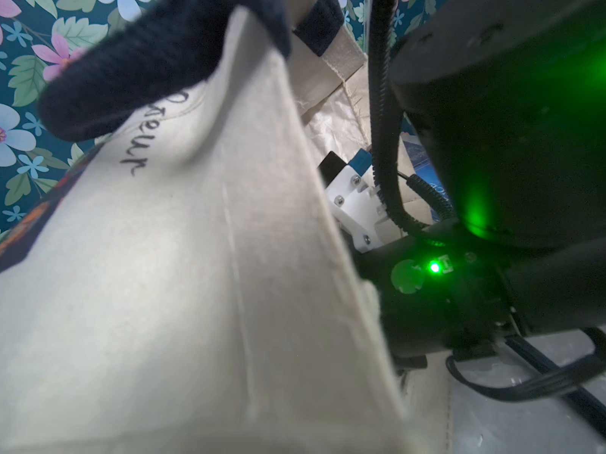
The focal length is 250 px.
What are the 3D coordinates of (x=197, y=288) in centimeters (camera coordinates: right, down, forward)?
(-2.6, 1.4, 6.3)

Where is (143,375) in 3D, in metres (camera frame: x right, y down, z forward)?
(-0.038, 0.033, 0.060)

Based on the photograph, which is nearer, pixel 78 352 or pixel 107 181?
pixel 78 352

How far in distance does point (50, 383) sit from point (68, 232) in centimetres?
4.2

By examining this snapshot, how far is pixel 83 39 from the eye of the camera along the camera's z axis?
0.423 metres

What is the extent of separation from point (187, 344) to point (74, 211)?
0.214 feet

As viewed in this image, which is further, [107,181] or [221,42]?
[107,181]

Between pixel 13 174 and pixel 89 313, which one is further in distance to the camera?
pixel 13 174

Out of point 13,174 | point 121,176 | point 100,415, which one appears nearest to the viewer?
point 100,415

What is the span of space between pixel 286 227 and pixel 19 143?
0.595 meters

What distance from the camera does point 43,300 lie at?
0.072 m

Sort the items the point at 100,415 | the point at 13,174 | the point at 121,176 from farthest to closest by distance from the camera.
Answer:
the point at 13,174
the point at 121,176
the point at 100,415

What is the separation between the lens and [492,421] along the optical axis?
17.8 centimetres

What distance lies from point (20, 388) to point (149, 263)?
0.130 ft

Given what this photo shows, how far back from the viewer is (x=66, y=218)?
0.285ft

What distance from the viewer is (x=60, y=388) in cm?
6.2

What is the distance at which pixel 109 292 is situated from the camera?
0.228 feet

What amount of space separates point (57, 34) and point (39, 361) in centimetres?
56.2

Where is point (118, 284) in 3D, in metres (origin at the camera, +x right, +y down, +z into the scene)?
(-0.050, 0.015, 0.070)

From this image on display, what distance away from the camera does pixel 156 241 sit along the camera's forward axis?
0.071 metres

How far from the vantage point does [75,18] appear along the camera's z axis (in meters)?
0.410

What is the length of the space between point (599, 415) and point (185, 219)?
0.942ft

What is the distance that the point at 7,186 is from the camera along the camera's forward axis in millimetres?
423
